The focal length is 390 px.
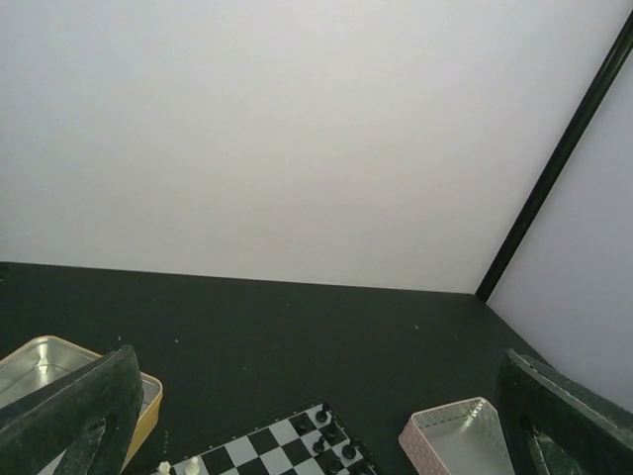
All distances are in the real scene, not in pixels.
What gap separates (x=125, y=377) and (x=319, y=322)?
0.715 m

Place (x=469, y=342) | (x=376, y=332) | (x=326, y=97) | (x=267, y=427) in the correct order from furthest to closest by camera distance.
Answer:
1. (x=469, y=342)
2. (x=376, y=332)
3. (x=326, y=97)
4. (x=267, y=427)

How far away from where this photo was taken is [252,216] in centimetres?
81.7

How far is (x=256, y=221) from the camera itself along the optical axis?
2.707 ft

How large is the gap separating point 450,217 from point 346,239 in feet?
0.924

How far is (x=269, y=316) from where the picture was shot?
758 mm

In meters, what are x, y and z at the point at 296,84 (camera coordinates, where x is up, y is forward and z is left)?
(0.285, 0.710, 0.039)

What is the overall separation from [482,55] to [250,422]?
2.641 ft

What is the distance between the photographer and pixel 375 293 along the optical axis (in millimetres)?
956

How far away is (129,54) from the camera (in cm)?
61.1

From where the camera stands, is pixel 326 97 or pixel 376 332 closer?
pixel 326 97

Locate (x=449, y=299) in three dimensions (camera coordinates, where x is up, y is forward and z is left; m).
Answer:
(-0.159, 1.044, -0.355)

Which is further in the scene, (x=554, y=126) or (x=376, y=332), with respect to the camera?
(x=554, y=126)

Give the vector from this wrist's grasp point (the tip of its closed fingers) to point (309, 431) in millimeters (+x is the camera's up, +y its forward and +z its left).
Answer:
(-231, 437, 13)

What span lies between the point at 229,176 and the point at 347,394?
45.5cm

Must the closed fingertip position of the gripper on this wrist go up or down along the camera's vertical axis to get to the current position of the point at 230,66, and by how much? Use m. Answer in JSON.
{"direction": "up", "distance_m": 0.331}

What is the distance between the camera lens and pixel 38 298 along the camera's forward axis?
0.628m

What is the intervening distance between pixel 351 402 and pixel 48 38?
0.725m

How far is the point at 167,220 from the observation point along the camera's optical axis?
0.766m

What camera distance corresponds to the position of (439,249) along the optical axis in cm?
102.8

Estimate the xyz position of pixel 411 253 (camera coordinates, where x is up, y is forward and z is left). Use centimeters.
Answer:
(-3.5, 100.5, -24.3)

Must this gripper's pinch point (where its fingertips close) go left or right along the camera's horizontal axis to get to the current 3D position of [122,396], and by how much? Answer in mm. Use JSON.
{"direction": "left", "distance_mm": 44}

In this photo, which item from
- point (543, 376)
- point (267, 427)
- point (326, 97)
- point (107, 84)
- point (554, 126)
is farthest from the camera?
point (554, 126)

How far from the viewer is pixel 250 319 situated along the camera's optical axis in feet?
2.416

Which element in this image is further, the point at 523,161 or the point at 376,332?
the point at 523,161

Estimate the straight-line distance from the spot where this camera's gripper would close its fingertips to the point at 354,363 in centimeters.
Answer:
64.7

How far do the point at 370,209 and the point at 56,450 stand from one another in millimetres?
854
